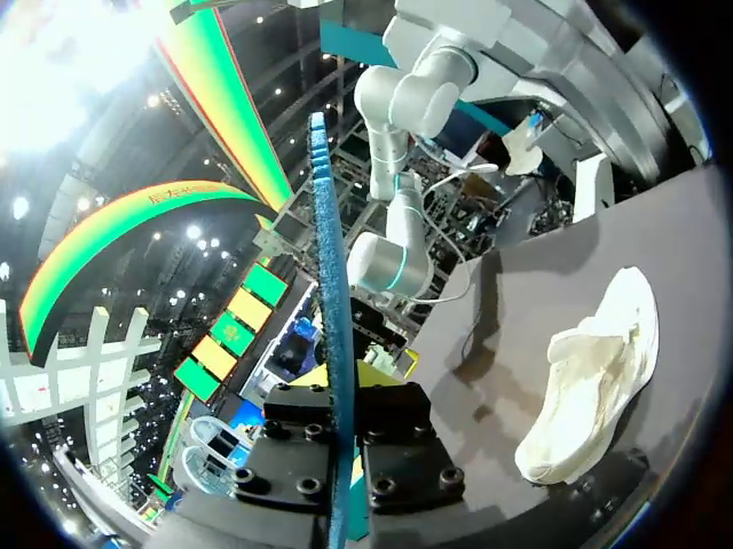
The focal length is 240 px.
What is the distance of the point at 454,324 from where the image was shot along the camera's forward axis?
2.400ft

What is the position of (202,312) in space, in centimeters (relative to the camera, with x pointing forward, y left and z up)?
(668.0, 511.4, -128.1)

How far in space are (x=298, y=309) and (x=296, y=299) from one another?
0.430 meters

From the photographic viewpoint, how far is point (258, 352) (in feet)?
22.945

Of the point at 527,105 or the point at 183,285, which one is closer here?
the point at 527,105

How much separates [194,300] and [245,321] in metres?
1.825

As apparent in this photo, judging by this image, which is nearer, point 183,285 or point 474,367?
point 474,367

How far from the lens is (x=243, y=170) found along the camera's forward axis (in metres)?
4.688

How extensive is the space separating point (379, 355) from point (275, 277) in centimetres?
470.8

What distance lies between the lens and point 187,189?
3.921 meters

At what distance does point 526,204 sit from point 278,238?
2.663 metres

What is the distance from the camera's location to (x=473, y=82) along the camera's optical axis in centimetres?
42.4

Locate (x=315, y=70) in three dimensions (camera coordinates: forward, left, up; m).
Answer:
(4.584, 1.119, 5.308)

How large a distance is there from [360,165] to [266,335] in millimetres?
6362

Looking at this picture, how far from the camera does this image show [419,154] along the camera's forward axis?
258.5cm

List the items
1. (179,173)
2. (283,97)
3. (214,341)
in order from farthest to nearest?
1. (214,341)
2. (283,97)
3. (179,173)

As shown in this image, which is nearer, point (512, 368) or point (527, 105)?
point (512, 368)

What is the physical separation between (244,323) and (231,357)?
122.5 cm

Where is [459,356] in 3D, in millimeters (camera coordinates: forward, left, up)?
(581, -270, -221)

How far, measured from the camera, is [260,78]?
373.0cm

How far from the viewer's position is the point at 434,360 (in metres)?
0.698

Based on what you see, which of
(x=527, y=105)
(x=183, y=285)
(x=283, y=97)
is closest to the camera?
(x=527, y=105)

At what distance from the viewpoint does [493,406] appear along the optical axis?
1.154ft
